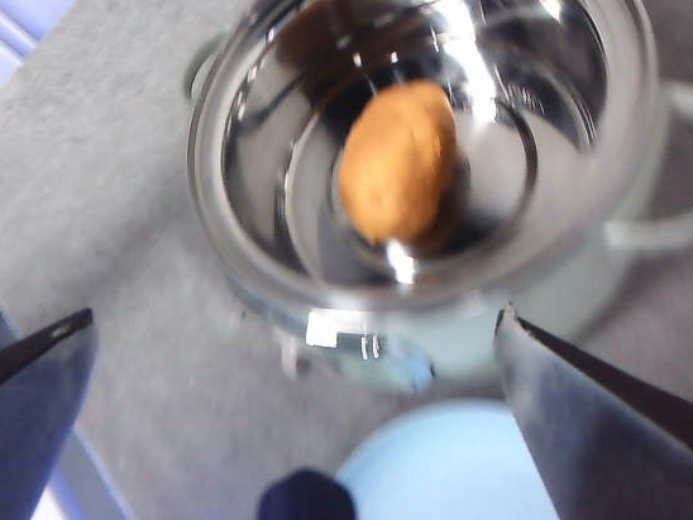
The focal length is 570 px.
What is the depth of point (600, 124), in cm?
25.0
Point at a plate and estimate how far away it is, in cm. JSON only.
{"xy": [453, 470], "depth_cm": 32.0}
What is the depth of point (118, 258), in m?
0.50
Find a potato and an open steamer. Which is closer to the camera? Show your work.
Potato: at (396, 161), depth ≈ 30.4 cm
Open steamer: at (264, 280), depth ≈ 27.4 cm
Depths: 27.4 < 30.4
Closer: open steamer
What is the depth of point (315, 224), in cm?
37.7
